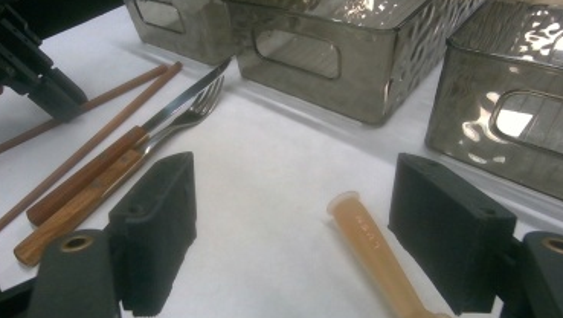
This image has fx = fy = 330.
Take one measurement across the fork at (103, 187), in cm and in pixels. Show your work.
Actual span ≈ 19.7 cm
Edges: (20, 259), (222, 86)
Span in the image = √((222 - 20)² + (259 - 86)²) = 266 px
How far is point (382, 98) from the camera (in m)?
0.230
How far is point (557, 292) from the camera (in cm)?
5.3
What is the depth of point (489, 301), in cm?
7.6
